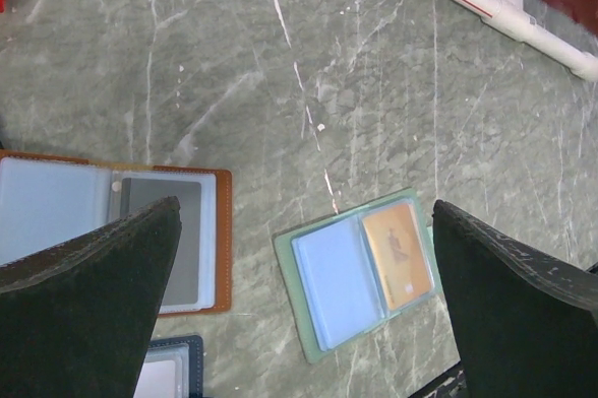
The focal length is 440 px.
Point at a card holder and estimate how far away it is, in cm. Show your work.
Position in the image: (357, 265)
Opposite edges: (338, 216), (378, 325)
Apparent size = sqrt((378 - 338)^2 + (325 - 216)^2) = 116 px
Real size ≈ 10.1 cm
Distance = focal length * real size / apparent size = 440 * 10.1 / 116 = 38.3 cm
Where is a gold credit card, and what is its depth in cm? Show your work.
Position in the image: (391, 224)
Opposite edges: (385, 209), (412, 300)
Apparent size = sqrt((412 - 385)^2 + (300 - 209)^2) = 95 px
Real size ≈ 8.7 cm
Distance = focal length * real size / apparent size = 440 * 8.7 / 95 = 40.3 cm
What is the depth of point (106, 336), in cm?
10.0
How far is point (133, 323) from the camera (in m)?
0.12
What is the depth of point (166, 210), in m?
0.14
